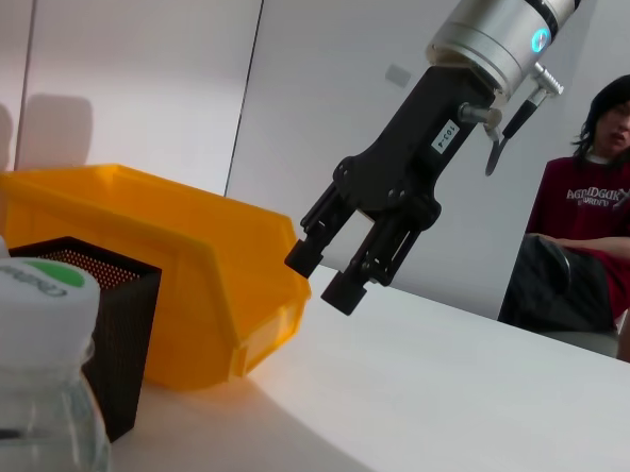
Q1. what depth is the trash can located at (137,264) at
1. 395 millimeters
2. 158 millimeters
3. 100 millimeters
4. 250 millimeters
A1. 1

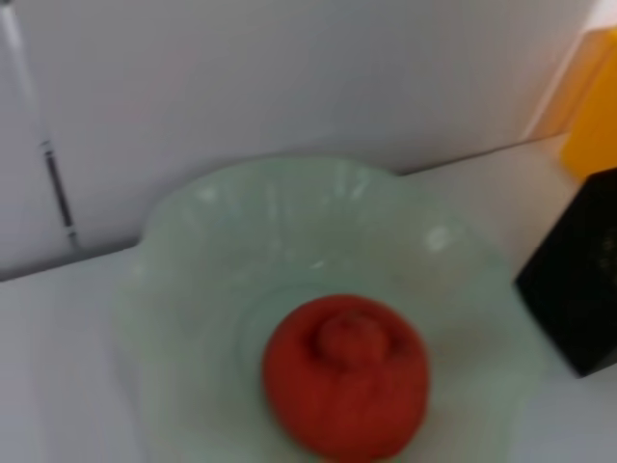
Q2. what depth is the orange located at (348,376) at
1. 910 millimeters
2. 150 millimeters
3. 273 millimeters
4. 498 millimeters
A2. 3

